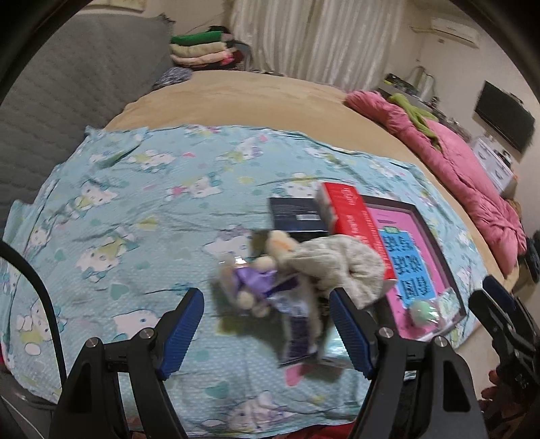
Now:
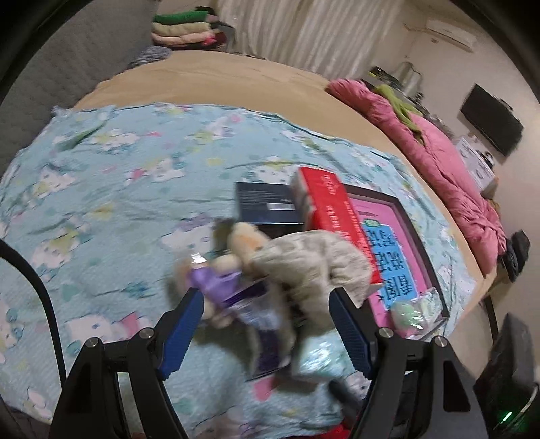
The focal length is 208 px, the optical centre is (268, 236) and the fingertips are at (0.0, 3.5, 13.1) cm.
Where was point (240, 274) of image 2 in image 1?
[276, 272]
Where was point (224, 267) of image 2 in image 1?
[262, 266]
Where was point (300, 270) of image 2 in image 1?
[324, 265]
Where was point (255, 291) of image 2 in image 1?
[289, 285]
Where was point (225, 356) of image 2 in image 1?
[261, 344]
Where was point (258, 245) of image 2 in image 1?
[290, 248]
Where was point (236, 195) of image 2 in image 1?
[269, 208]
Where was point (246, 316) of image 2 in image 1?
[281, 306]
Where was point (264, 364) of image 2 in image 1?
[295, 351]
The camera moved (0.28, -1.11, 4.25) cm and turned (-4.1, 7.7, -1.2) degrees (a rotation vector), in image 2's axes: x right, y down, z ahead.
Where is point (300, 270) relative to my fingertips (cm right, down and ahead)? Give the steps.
Same point in image 1: (324, 265)
Lens distortion: small
Without the rotation = (324, 265) rotated by (4.1, -7.7, 1.2) degrees = (294, 250)
Disparity in y = 250 - 270 = -20 px
Pixels from centre = 250 - 236 = 14 px
Depth = (focal length * move down - pixels from centre * move ahead) / disparity = (208 * (-1.11) - 14 * 4.25) / (-20) = (-230.88 - 59.5) / (-20) = -290.38 / (-20) = 14.5 cm
Right of the camera = (x - centre x) * depth / focal length = (300 - 268) * 14.5 / 208 = 2.2 cm
Down from the camera = (y - centre y) * depth / focal length = (270 - 236) * 14.5 / 208 = 2.4 cm
From the fingertips = (right, down, depth) - fingertips = (2.2, 2.4, 14.5) - (0.0, 3.5, 13.1) = (2.2, -1.1, 1.4) cm
Between the fingers? no
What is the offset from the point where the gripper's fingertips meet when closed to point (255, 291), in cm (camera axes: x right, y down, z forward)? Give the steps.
Same point in image 1: (289, 285)
Lens distortion: small
Without the rotation = (289, 285) rotated by (4.1, -7.7, 1.2) degrees = (260, 269)
Disparity in y = 269 - 291 = -22 px
Pixels from centre = 269 - 236 = 33 px
Depth = (focal length * move down - pixels from centre * move ahead) / disparity = (208 * (-1.11) - 33 * 4.25) / (-22) = (-230.88 - 140.25) / (-22) = -371.13 / (-22) = 16.9 cm
Right of the camera = (x - centre x) * depth / focal length = (255 - 268) * 16.9 / 208 = -1.1 cm
Down from the camera = (y - centre y) * depth / focal length = (291 - 236) * 16.9 / 208 = 4.5 cm
From the fingertips = (right, down, depth) - fingertips = (-1.1, 4.5, 16.9) - (0.0, 3.5, 13.1) = (-1.1, 1.0, 3.8) cm
Between the fingers? no
